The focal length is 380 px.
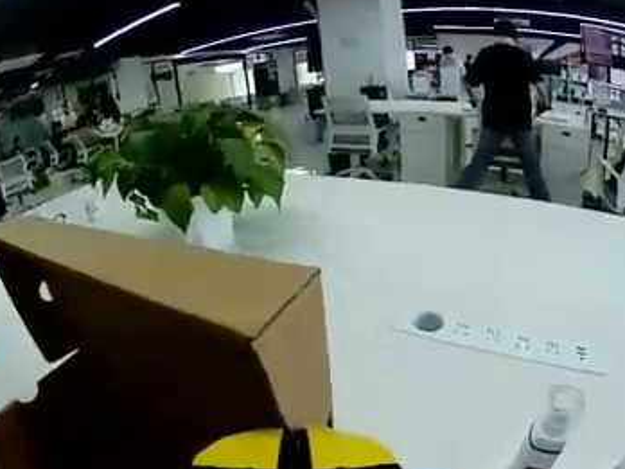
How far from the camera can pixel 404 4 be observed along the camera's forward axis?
541.4 centimetres

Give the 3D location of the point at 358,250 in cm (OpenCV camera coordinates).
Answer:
(8.2, 2.9, 67.6)

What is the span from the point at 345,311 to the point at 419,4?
255.41 inches

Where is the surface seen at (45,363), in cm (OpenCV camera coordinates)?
(-38.8, 18.3, 42.6)

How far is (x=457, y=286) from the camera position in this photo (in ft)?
1.772

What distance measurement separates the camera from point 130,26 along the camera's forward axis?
4.852m

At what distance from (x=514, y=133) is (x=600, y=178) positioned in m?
0.703

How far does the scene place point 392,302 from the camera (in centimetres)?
51.9

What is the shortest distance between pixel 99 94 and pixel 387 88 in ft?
15.813

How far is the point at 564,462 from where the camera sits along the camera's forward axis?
24.3 cm

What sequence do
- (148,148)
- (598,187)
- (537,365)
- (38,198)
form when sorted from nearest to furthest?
1. (537,365)
2. (148,148)
3. (598,187)
4. (38,198)

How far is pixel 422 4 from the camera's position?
5296mm

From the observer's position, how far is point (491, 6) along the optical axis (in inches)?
191.23

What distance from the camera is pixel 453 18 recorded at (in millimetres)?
5449

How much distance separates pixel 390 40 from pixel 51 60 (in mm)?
5571

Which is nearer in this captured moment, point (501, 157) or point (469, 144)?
point (501, 157)

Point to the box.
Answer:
[166, 376]

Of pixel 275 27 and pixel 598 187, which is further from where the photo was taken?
pixel 275 27
